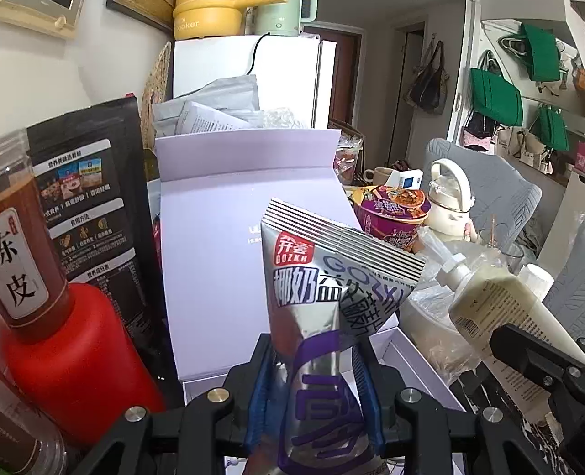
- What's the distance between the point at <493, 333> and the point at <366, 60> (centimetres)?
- 378.5 cm
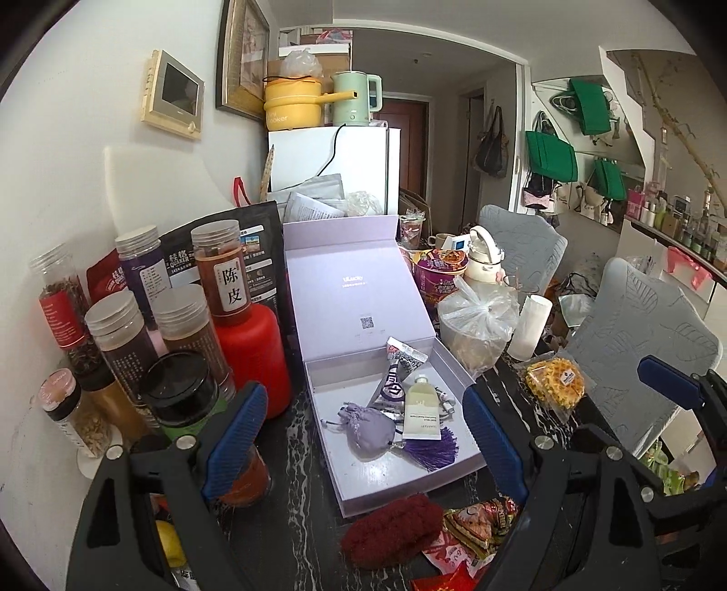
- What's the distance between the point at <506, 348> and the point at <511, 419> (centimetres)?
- 49.8 cm
